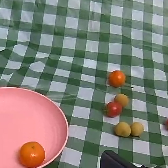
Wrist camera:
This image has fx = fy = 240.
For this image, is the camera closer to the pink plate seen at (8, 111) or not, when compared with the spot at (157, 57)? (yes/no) yes
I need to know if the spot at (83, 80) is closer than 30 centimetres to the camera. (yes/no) no
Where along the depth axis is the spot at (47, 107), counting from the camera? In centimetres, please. 43.0 centimetres
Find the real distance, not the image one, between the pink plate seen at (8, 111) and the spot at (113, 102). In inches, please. 8.0 inches
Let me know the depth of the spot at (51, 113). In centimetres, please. 42.1 centimetres
